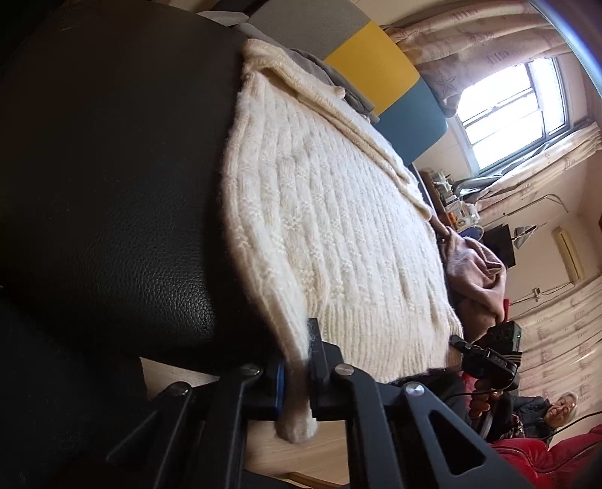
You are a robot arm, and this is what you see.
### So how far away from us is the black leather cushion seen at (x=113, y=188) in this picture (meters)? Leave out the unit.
0.092

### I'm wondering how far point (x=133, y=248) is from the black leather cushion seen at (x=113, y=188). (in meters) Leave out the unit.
0.039

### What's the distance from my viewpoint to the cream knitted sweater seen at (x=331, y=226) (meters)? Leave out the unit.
0.183

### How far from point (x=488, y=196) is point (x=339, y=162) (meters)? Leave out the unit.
2.002

